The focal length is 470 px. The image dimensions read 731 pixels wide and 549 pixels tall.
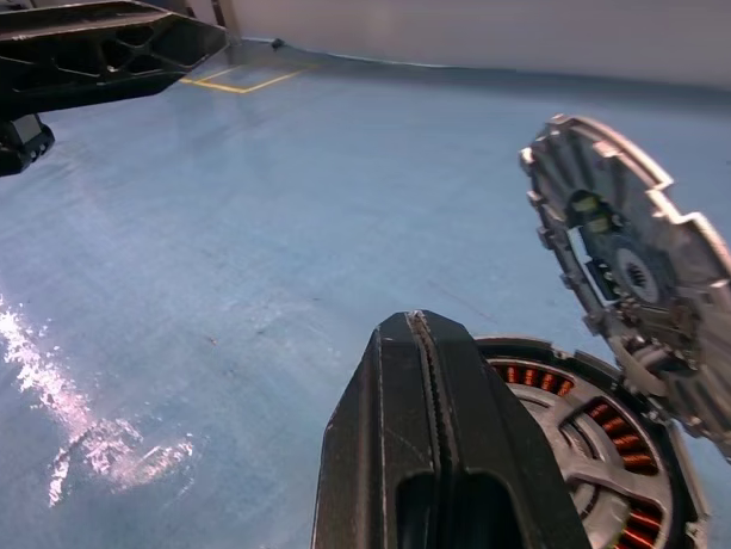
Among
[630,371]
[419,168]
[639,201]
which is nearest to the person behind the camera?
[639,201]

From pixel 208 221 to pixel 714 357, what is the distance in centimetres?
32.0

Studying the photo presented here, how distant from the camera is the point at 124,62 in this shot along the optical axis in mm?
130

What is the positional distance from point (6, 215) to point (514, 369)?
1.462 feet

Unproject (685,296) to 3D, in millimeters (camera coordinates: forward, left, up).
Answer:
(86, -58, -4)

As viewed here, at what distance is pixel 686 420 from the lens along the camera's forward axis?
9.9 cm

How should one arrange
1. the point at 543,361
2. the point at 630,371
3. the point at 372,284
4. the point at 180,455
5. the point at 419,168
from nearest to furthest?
1. the point at 630,371
2. the point at 543,361
3. the point at 180,455
4. the point at 372,284
5. the point at 419,168

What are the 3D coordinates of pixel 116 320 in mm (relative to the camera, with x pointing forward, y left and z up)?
(261, 139, -26)

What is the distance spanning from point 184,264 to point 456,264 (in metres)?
0.170

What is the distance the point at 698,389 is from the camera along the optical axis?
0.092m

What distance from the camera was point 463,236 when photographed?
29.1cm

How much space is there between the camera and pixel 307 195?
36.0cm

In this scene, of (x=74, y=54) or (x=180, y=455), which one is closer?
(x=74, y=54)

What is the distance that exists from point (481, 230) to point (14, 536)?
0.864 feet

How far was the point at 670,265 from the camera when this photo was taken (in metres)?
0.087

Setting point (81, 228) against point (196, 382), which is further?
point (81, 228)

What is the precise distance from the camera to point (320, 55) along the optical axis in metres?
0.805

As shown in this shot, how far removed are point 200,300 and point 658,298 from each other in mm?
230

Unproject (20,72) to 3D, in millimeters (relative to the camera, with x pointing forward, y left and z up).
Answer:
(121, 89, 53)

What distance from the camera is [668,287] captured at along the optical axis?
90mm

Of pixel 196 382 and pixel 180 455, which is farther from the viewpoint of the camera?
pixel 196 382

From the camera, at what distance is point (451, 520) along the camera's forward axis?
0.205 feet

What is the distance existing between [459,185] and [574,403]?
0.236 m
